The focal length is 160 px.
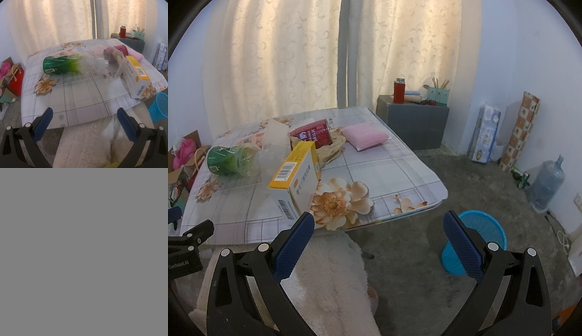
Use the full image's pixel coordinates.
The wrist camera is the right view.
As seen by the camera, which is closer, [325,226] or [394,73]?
[325,226]

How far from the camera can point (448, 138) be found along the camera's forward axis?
1363mm

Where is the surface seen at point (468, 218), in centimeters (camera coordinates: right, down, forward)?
(34.2, 18.7, 52.0)

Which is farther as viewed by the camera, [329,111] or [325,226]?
[329,111]

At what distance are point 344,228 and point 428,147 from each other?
1195 mm

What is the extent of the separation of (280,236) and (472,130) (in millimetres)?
1443

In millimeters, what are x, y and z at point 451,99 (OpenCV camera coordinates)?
(645, -633, 1225)

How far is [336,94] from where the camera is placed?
102.9 cm

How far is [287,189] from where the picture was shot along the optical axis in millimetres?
143

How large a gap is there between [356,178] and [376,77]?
1.061 m

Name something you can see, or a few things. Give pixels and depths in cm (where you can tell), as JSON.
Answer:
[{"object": "grey cabinet", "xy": [414, 123], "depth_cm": 111.0}, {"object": "red flask", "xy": [398, 90], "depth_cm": 98.7}, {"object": "water jug", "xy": [547, 185]}]

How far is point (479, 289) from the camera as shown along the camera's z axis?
3.7 cm

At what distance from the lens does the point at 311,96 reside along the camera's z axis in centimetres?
96.6

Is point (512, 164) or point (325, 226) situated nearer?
point (325, 226)

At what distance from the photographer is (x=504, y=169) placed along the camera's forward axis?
113.0 cm

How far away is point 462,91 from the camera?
3.545 feet

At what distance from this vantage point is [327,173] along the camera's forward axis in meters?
0.274

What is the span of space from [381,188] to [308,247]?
13.9cm
